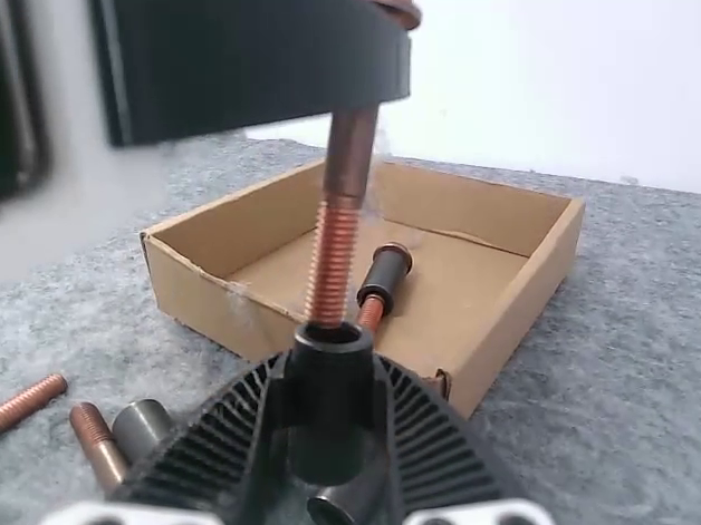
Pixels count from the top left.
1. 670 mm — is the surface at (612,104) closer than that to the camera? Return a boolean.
True
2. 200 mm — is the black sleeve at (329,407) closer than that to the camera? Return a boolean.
True
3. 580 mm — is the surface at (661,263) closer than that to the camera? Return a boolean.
True
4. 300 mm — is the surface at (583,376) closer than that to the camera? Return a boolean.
True
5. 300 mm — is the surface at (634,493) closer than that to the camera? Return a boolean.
True
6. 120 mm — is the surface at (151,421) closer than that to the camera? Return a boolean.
False
